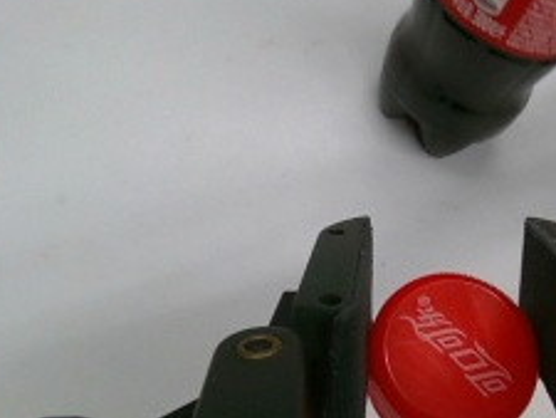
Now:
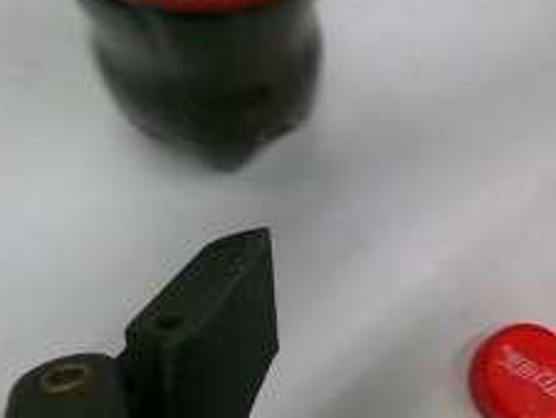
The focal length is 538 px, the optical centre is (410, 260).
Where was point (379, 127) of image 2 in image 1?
[533, 157]
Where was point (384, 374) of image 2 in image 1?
hidden
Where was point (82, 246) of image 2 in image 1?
[335, 177]
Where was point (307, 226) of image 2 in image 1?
[479, 210]
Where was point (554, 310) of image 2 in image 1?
out of view
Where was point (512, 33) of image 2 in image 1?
out of view
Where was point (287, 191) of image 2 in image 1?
[469, 182]
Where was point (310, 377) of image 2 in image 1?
hidden
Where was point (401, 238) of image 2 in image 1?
hidden
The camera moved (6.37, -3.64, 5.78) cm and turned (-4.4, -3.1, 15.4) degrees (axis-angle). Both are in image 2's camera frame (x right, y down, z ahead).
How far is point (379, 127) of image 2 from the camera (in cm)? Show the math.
Same point in image 1: (533, 157)
Lens distortion: small
With the camera's turn undone = (533, 157) rotated by (4.4, 3.1, -15.4) degrees = (528, 78)
Shift in x = 528 - 379 = 149 px
Pixels from centre = 528 - 410 = 118 px
Depth = (focal length * move right - pixels from centre * move ahead) / shift = (538 * 6.37 - 118 * 5.78) / 149 = (3427.06 - 682.04) / 149 = 2745.02 / 149 = 18.4 cm
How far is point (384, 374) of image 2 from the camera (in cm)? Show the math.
Same point in image 1: hidden, so can't triangulate
Estimated depth ≈ 15.2 cm
